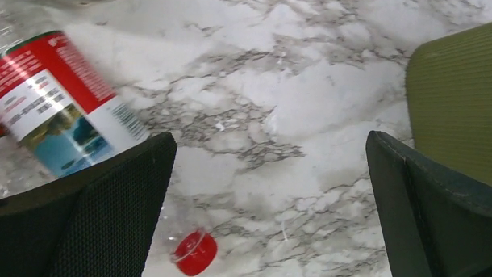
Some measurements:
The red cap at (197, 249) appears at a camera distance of 25.5 centimetres.
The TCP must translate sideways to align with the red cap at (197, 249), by 5.9 centimetres to the left.
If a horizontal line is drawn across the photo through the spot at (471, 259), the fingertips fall above it.
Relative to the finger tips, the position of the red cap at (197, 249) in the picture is lower.
